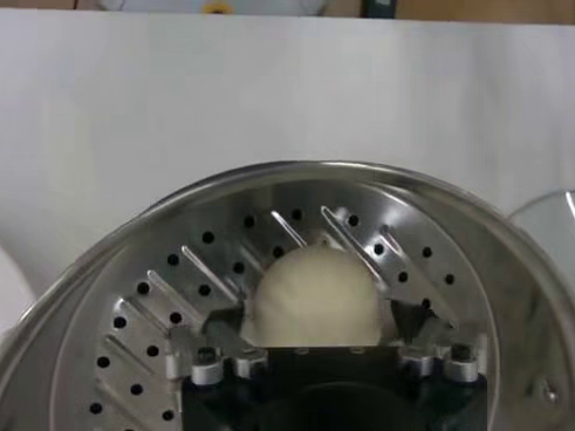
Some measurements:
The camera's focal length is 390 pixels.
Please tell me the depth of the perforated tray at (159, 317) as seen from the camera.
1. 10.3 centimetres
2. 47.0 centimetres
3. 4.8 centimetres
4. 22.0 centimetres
4. 22.0 centimetres
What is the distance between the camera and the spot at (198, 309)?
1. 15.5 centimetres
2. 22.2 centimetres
2. 22.2 centimetres
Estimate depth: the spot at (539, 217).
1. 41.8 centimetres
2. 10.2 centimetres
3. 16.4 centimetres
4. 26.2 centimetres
1. 41.8 centimetres
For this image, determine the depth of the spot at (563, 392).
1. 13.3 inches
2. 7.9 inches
2. 7.9 inches
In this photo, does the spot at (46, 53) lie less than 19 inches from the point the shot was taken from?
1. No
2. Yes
2. Yes
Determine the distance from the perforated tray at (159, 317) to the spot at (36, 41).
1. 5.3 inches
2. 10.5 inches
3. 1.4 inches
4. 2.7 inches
2. 10.5 inches
